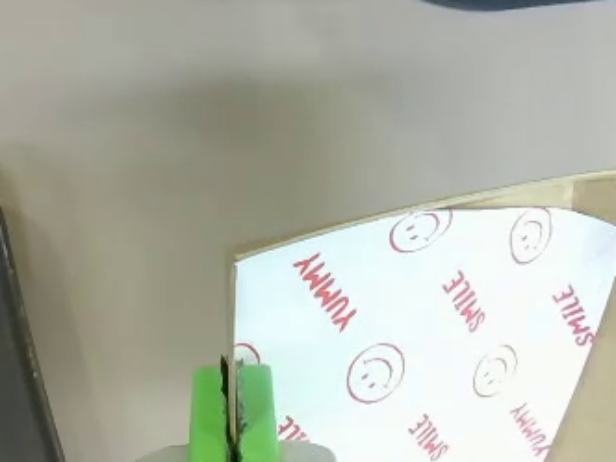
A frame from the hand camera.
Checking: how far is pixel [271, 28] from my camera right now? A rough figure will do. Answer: 0.32 metres
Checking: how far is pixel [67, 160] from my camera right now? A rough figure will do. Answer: 0.31 metres
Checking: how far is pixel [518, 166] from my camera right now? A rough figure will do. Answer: 0.36 metres
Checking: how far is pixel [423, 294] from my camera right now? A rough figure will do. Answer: 0.16 metres
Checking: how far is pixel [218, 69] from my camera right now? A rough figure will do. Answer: 0.32 metres
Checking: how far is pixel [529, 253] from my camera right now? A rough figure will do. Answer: 0.17 metres
